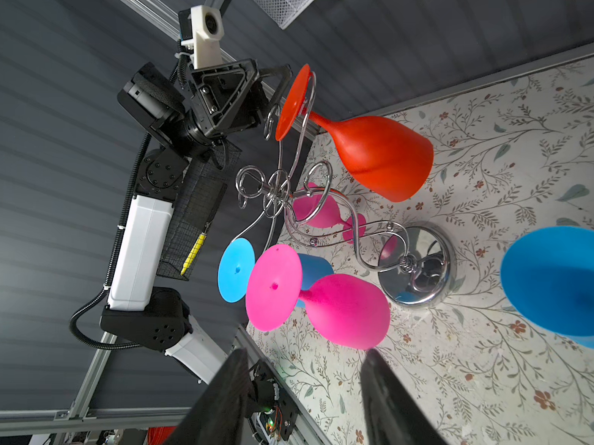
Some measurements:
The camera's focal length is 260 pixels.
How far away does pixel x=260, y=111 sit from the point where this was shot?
367 mm
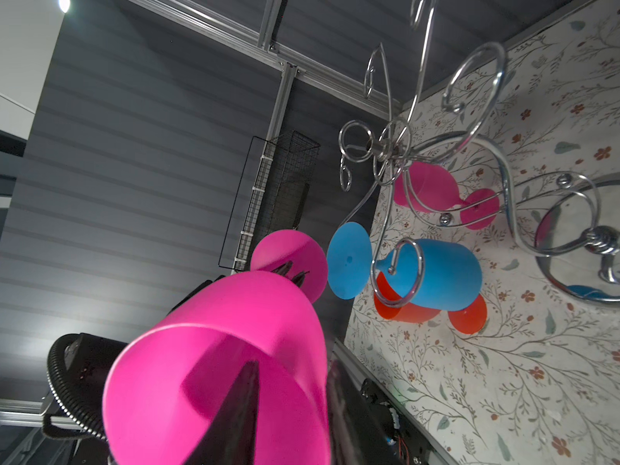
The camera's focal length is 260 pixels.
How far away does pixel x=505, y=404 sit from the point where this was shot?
398 mm
